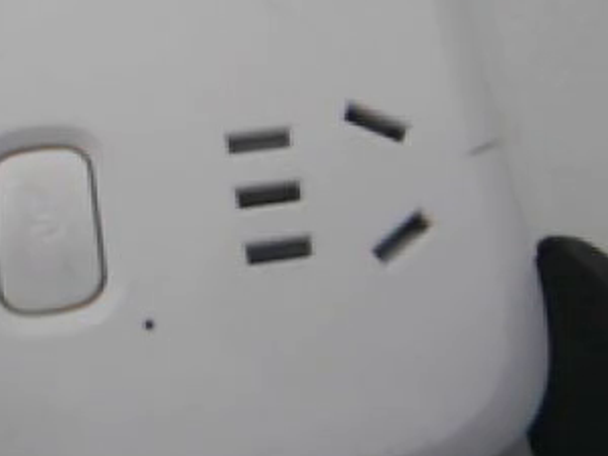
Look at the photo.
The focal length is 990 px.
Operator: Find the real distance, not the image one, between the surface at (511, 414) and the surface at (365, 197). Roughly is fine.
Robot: 3 cm.
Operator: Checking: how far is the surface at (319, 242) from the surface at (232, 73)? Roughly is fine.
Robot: 2 cm.
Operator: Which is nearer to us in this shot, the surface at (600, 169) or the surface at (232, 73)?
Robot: The surface at (232, 73).
